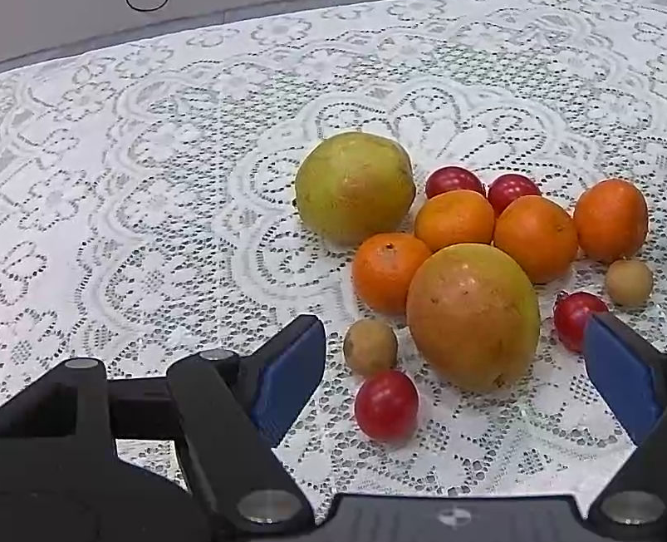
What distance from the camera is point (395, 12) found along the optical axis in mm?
580

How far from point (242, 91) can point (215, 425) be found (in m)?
0.460

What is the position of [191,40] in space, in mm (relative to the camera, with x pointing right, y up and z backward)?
(-151, 226, -589)

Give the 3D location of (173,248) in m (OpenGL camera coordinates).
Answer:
(-0.103, 0.012, -0.388)

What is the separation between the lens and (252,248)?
38.2 centimetres

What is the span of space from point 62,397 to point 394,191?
0.867 feet

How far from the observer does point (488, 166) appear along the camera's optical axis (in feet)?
1.328

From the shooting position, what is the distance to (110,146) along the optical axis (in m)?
0.477

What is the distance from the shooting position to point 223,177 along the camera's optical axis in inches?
17.02

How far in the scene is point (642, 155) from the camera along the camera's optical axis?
0.392 metres

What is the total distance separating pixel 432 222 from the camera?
33.0 centimetres

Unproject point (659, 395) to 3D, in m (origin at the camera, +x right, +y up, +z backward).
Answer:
(0.056, -0.024, -0.098)

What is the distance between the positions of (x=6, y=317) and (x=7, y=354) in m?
0.031

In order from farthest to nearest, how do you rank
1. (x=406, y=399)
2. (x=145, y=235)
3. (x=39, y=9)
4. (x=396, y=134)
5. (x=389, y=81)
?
1. (x=39, y=9)
2. (x=389, y=81)
3. (x=396, y=134)
4. (x=145, y=235)
5. (x=406, y=399)

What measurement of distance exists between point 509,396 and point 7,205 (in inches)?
15.42

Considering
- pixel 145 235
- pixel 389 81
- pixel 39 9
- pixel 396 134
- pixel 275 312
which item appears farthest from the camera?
pixel 39 9

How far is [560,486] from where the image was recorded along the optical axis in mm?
254

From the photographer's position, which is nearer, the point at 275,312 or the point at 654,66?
the point at 275,312

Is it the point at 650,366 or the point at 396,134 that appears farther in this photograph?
the point at 396,134

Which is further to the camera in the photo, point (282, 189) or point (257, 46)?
point (257, 46)

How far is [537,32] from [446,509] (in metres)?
0.552

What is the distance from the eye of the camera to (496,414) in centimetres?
28.5

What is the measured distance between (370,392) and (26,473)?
21.5 cm
